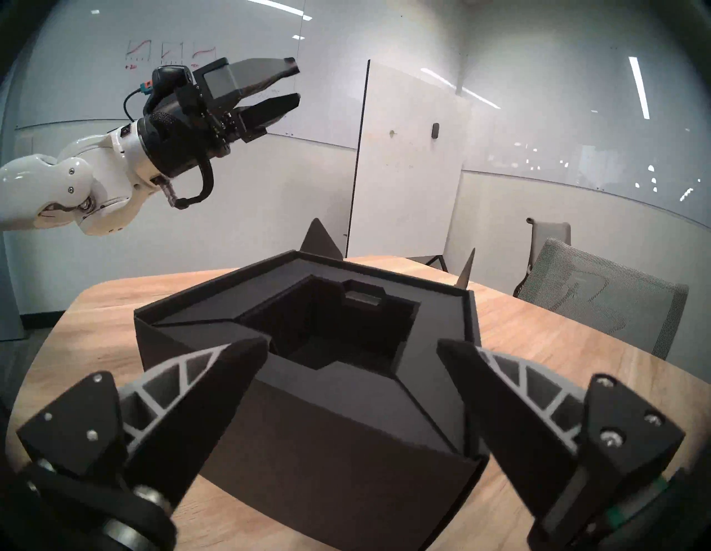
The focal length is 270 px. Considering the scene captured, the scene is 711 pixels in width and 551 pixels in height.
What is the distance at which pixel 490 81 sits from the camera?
2.307 meters

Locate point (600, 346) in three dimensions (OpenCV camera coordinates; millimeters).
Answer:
(548, 174, 500)

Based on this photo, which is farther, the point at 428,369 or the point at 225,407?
the point at 428,369

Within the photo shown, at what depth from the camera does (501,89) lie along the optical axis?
2243mm

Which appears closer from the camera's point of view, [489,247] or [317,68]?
[317,68]

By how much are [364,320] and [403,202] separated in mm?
2092

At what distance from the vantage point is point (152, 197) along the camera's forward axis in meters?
1.467

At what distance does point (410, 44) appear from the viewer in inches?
81.96

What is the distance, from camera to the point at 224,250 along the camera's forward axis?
71.48 inches

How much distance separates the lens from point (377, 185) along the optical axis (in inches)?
80.66

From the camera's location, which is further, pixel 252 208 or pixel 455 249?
pixel 455 249

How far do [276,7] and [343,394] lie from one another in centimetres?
221.0

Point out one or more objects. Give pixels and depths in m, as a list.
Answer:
- black box (327, 442): 0.129 m

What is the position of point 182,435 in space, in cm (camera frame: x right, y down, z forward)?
(-4.4, 4.4, 6.1)

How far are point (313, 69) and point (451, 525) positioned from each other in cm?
225.0

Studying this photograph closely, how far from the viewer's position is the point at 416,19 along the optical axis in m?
2.019

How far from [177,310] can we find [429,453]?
7.81 inches

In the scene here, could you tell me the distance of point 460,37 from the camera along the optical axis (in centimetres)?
234.8
